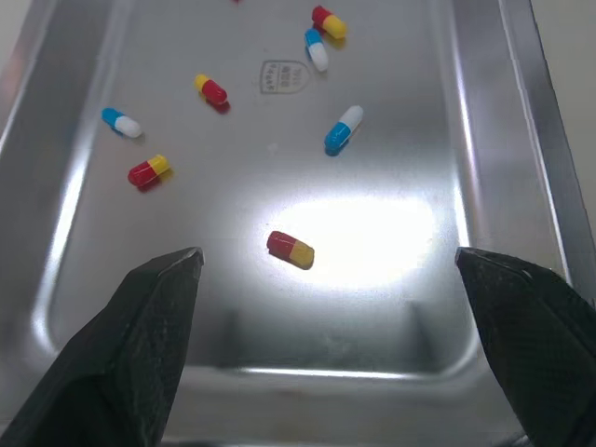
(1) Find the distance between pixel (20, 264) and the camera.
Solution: Approx. 0.139 metres
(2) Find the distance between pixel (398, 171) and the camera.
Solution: Approx. 0.150 metres
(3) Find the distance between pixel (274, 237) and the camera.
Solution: Approx. 0.138 metres
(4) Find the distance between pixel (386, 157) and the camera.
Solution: Approx. 0.153 metres
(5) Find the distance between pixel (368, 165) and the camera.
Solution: Approx. 0.153 metres
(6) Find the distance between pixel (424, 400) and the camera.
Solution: Approx. 0.116 metres
